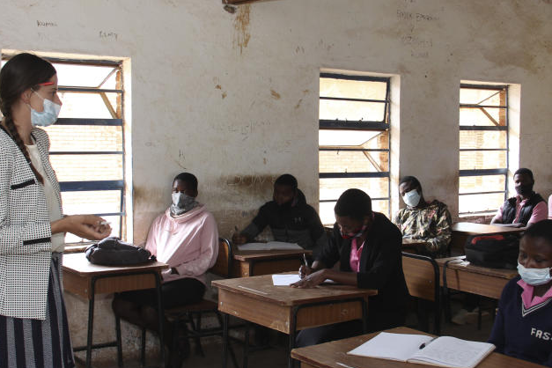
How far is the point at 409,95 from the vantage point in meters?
6.81

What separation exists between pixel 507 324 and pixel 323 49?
386cm

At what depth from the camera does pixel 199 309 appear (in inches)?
194

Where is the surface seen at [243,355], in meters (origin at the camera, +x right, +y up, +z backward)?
(-0.23, -1.24, -5.27)

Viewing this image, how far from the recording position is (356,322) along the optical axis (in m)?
3.85

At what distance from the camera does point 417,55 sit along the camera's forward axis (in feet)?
22.4

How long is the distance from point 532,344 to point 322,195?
12.8ft

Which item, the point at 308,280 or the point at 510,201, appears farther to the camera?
the point at 510,201

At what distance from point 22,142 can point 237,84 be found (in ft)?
11.7

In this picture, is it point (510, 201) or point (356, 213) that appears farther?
point (510, 201)

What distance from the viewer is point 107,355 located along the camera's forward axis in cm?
529

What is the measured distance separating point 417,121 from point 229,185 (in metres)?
2.10

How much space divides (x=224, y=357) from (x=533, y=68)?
17.6ft

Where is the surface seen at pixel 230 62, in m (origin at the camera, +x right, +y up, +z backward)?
(-0.36, 0.95, -5.75)

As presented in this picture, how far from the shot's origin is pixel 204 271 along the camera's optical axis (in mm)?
5168

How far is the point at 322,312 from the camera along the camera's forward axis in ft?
11.7

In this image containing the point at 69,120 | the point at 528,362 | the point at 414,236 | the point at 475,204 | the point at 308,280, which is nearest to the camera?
the point at 528,362

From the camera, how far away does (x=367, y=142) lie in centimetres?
679

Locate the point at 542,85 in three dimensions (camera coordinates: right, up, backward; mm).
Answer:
(2894, 1065, -7875)

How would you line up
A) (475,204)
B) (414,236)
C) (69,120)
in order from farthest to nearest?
(475,204), (414,236), (69,120)

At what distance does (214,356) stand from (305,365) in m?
2.87

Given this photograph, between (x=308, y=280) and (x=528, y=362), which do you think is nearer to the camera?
(x=528, y=362)

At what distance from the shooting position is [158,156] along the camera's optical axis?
17.9 ft
